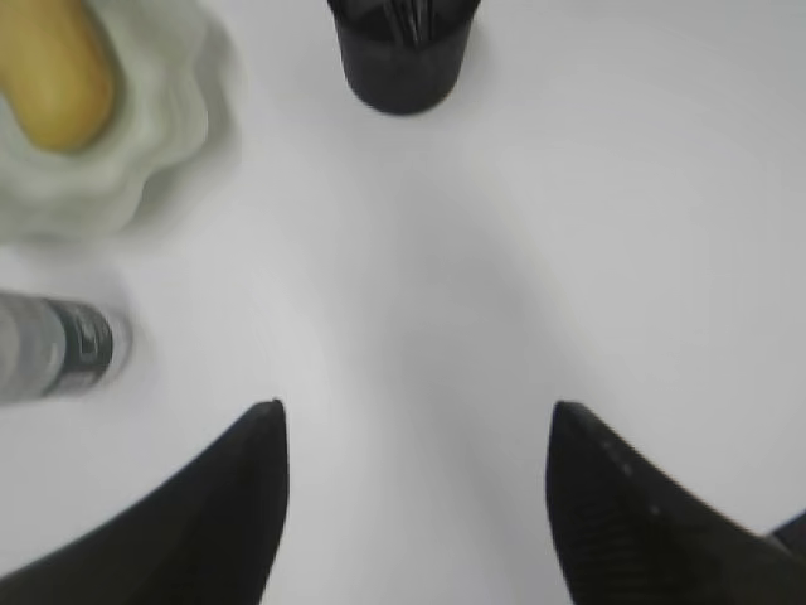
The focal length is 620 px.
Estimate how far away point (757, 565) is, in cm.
6.8
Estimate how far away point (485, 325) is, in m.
0.39
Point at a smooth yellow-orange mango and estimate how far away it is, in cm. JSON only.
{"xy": [57, 76], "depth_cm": 35.3}
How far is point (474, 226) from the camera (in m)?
0.40
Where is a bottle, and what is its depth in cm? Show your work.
Pixel: (63, 347)
Opposite edges: (65, 301), (65, 393)
Apparent size = 393 − 301 = 92 px
Real size ≈ 4.7 cm
Depth = focal length × real size / apparent size = 620 × 4.7 / 92 = 31.7 cm
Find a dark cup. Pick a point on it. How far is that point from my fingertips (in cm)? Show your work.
Where the fingertips would meet: at (414, 443), depth ≈ 12.0 cm
Dark cup: at (398, 78), depth ≈ 35.1 cm
Forward = object depth − fingertip depth = 35.1 − 12.0 = 23.1 cm
Right of the fingertips ≈ -0.5 cm
Down from the fingertips ≈ -14.5 cm
Total distance = √(forward² + right² + down²) = √(23.1² + (-0.5)² + (-14.5)²) = 27.3 cm
